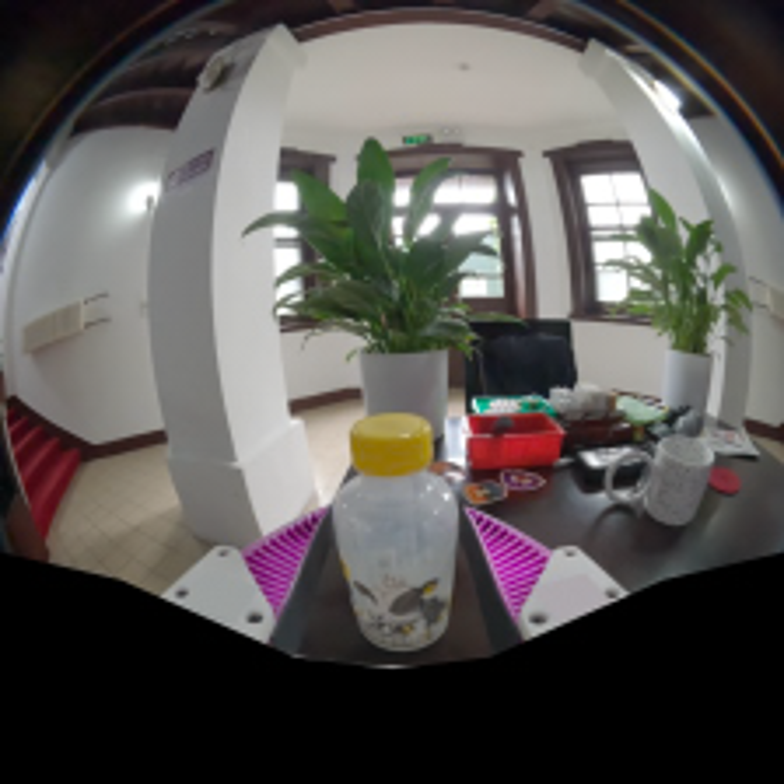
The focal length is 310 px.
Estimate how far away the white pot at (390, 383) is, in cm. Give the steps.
Actual size: about 14.0 cm
Edges: (365, 393), (446, 393)
Size in the image = 446 - 365 = 81 px
Distance from the camera = focal length * actual size / size in the image = 310 * 14.0 / 81 = 53.6 cm
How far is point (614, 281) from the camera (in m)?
2.548
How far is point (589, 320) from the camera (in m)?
2.784
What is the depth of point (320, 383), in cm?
345.6
